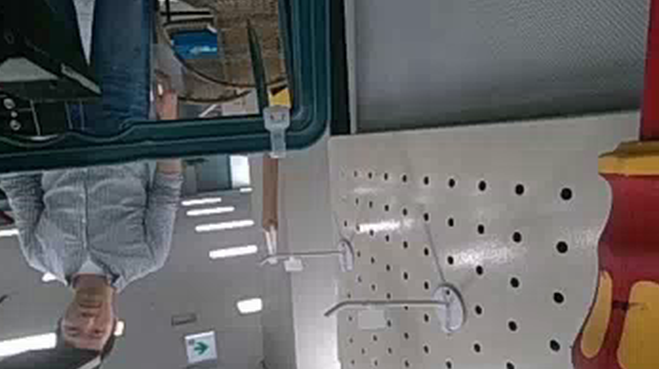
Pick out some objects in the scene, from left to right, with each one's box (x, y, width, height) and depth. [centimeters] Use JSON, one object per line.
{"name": "green exit sign", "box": [185, 331, 32, 36], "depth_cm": 287.7}
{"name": "metal pegboard hook", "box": [259, 240, 95, 32], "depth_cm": 47.6}
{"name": "metal pegboard hook", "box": [324, 283, 143, 52], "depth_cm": 31.2}

